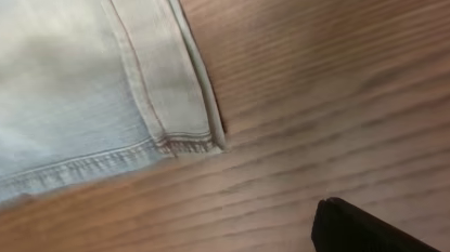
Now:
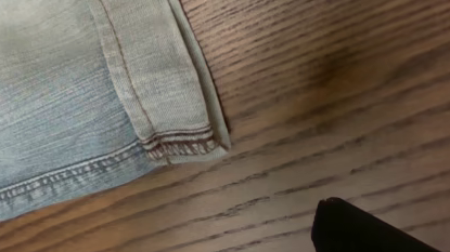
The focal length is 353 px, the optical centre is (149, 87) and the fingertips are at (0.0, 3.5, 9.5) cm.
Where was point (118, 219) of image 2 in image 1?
[139, 194]
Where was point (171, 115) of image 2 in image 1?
[179, 121]
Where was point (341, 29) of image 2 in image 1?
[323, 47]
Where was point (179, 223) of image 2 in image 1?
[189, 198]
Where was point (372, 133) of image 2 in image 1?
[346, 130]
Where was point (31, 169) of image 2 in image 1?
[60, 155]
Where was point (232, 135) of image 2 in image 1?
[231, 132]
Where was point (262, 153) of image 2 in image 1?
[257, 144]
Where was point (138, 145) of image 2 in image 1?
[150, 141]
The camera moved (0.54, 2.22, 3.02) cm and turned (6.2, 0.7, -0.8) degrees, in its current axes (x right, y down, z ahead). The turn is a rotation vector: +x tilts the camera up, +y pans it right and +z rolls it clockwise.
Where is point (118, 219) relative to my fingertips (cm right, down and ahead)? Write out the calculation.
Same point in image 1: (139, 194)
Lens distortion: small
Without the rotation = (139, 194) rotated by (-6.2, -0.7, 0.8) degrees = (132, 237)
Shift in y = 237 − 219 = 18 px
Pixels from centre = 237 − 87 = 150 px
Depth = (focal length × move down − pixels from centre × move ahead) / shift = (353 × 2.22 − 150 × 3.02) / 18 = (783.66 − 453) / 18 = 330.66 / 18 = 18.4 cm
Right of the camera = (x − centre x) × depth / focal length = (118 − 149) × 18.4 / 353 = -1.6 cm
Down from the camera = (y − centre y) × depth / focal length = (219 − 87) × 18.4 / 353 = 6.9 cm
Offset = (right, down, depth) − fingertips = (-1.6, 6.9, 18.4) − (0.0, 3.5, 9.5) = (-1.6, 3.4, 8.9) cm
Between the fingers? no
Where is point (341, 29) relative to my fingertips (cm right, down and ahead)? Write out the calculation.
Same point in image 1: (323, 47)
Lens distortion: small
Without the rotation = (323, 47) rotated by (-6.2, -0.7, 0.8) degrees = (317, 88)
Shift in y = 88 − 29 = 59 px
Pixels from centre = 88 − 87 = 1 px
Depth = (focal length × move down − pixels from centre × move ahead) / shift = (353 × 2.22 − 1 × 3.02) / 59 = (783.66 − 3.02) / 59 = 780.64 / 59 = 13.2 cm
Right of the camera = (x − centre x) × depth / focal length = (341 − 149) × 13.2 / 353 = 7.2 cm
Down from the camera = (y − centre y) × depth / focal length = (29 − 87) × 13.2 / 353 = -2.2 cm
Offset = (right, down, depth) − fingertips = (7.2, -2.2, 13.2) − (0.0, 3.5, 9.5) = (7.2, -5.7, 3.7) cm
Between the fingers? no
